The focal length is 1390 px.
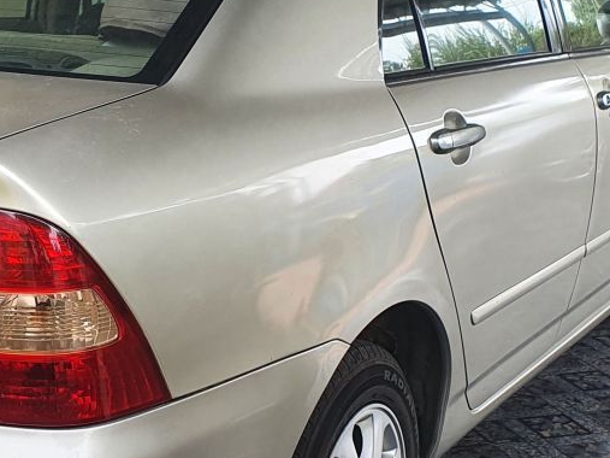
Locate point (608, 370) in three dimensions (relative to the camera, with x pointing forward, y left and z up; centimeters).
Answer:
(461, -98, -46)

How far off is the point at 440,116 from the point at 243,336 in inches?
32.8

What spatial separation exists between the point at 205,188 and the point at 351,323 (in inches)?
17.9

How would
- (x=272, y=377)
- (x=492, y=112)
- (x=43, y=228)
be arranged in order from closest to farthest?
(x=43, y=228)
(x=272, y=377)
(x=492, y=112)

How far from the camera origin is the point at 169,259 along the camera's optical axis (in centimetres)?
198

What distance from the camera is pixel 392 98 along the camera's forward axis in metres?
2.63

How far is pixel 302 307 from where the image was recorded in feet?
7.39

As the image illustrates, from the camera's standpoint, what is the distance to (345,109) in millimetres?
2481

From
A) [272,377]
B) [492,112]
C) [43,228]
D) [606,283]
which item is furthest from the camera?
[606,283]

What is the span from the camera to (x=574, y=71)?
3505 mm

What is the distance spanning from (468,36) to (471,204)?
1.39 feet

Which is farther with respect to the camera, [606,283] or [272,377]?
[606,283]

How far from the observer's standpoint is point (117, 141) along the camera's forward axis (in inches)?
78.7

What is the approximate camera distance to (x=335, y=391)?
241 cm

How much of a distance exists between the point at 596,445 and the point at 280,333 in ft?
6.51

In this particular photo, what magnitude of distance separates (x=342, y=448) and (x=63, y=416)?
0.77 meters

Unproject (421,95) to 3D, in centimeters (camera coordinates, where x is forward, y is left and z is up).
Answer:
(273, -22, 26)

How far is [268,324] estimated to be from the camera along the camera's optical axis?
217 cm

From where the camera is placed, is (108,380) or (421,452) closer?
(108,380)

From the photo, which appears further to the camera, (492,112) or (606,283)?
(606,283)

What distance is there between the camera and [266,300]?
216 cm

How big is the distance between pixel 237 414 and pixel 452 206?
0.81 meters

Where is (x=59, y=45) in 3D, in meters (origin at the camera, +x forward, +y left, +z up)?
(2.39, 0.42, 0.32)
